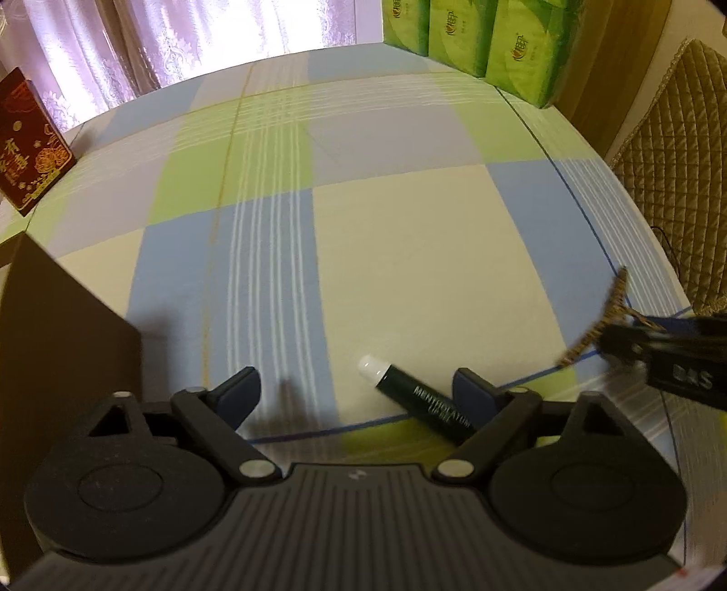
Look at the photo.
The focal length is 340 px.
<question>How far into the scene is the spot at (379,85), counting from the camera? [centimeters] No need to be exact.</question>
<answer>33 cm.</answer>
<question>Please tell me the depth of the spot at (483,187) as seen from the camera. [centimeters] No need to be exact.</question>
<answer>25 cm.</answer>
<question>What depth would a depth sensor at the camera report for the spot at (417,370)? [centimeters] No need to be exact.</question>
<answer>19 cm.</answer>
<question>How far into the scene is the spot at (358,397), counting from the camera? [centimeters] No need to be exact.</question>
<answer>18 cm.</answer>
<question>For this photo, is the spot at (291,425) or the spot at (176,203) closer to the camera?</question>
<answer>The spot at (291,425).</answer>
